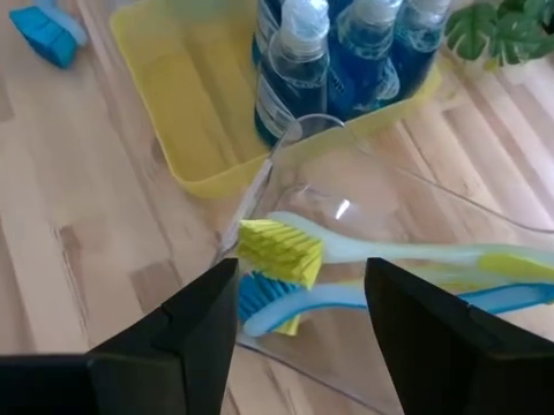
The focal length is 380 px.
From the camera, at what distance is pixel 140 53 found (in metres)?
0.373

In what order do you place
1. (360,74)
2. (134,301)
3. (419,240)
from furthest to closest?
(419,240) > (134,301) > (360,74)

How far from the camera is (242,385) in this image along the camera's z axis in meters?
0.309

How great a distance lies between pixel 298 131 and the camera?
1.009 ft

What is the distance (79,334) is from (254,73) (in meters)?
0.302

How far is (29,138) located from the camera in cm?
35.6

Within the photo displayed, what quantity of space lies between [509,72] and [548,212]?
16.7cm

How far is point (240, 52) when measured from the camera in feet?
1.328

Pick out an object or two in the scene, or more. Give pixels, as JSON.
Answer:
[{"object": "blue brush", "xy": [359, 302]}]

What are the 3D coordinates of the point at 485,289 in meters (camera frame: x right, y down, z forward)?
(0.149, 0.059, 0.267)

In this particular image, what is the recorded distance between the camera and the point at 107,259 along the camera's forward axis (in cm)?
32.9

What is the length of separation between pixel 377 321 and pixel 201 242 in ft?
0.864

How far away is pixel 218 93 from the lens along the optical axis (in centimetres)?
38.8

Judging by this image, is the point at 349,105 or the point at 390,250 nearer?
the point at 390,250

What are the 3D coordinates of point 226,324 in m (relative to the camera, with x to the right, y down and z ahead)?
(-0.012, 0.027, 0.087)

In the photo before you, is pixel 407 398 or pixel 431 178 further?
pixel 431 178

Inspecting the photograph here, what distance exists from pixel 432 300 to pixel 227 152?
31.2cm

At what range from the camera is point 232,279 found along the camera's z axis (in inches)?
3.59
